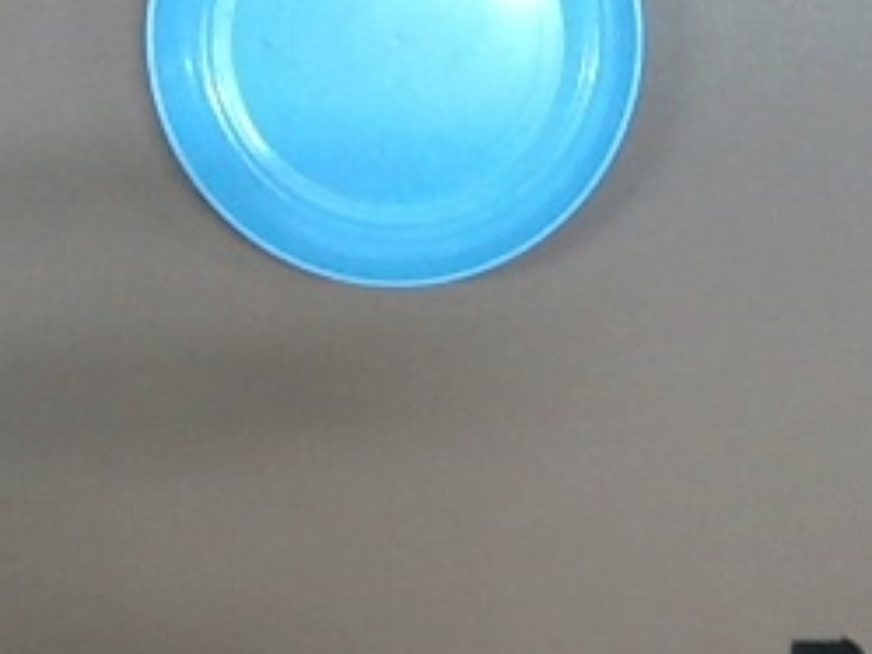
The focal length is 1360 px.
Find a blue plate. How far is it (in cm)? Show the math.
Location: (390, 15)
Edge pixels: (148, 38), (642, 38)
Size in pixels = 642 - 148 = 494 px
Physical size ≈ 19.6 cm
Distance = focal length · physical size / size in pixels = 1360 · 19.6 / 494 = 54.0 cm
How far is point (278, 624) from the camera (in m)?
0.590
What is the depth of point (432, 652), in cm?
59.0
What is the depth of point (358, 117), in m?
0.555
